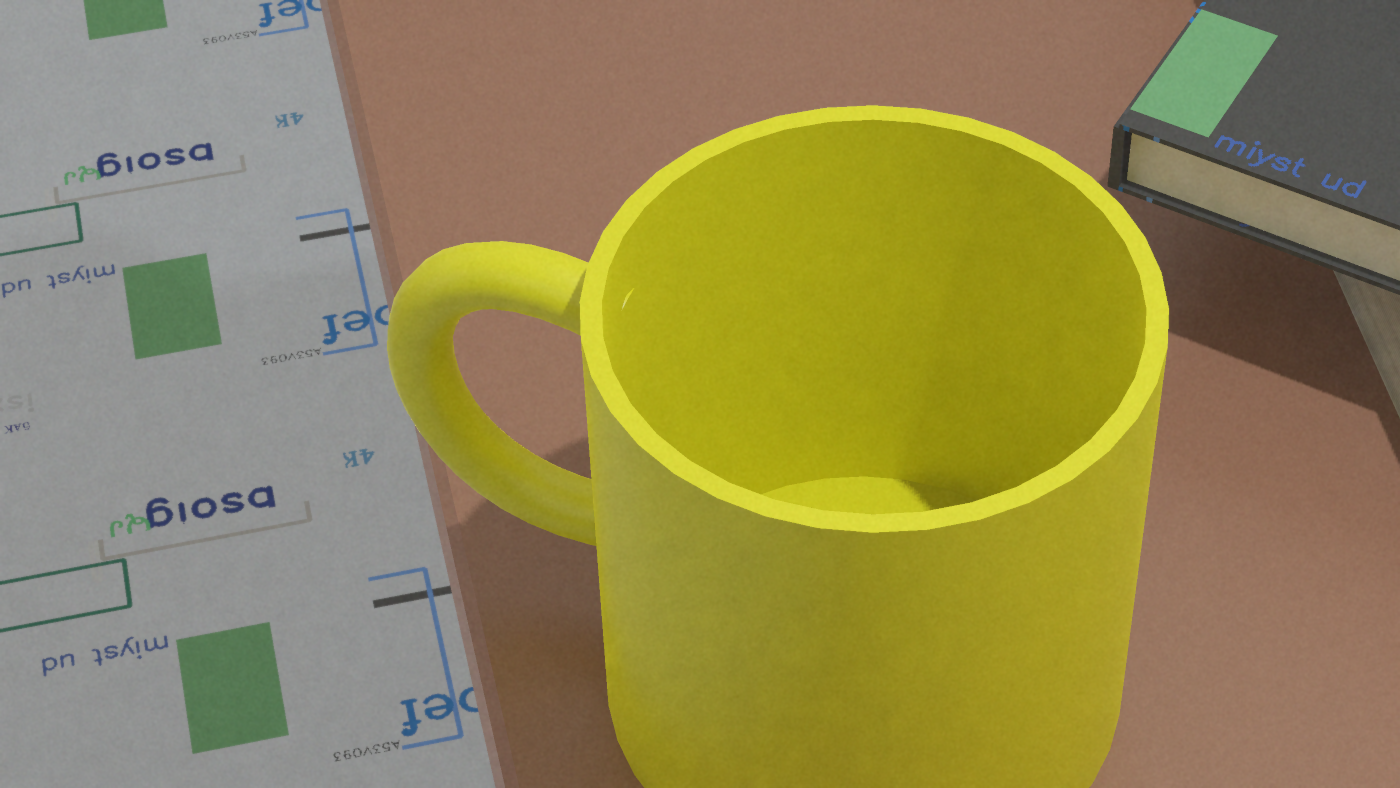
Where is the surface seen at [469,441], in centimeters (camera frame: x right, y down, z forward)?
(-3.5, 0.7, 47.1)

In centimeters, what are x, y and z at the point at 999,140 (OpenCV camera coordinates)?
(4.3, -3.6, 43.9)

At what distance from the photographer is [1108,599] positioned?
0.43m

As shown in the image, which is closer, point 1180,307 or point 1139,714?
point 1139,714

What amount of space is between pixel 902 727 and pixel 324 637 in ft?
3.87

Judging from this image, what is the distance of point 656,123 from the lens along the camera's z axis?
564mm

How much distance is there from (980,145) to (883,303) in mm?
39

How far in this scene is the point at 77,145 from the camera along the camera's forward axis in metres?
1.83

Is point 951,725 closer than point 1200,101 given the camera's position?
Yes

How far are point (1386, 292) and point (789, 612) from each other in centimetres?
15.1

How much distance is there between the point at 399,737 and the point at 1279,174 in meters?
1.09

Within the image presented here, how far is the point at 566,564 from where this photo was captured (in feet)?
1.62

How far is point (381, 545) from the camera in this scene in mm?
1619

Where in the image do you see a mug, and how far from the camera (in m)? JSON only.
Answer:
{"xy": [839, 388], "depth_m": 0.485}

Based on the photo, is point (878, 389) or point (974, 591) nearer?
point (974, 591)

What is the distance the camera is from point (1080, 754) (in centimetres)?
45.2

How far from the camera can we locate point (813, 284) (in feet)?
1.53

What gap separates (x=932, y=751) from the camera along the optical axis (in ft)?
1.41
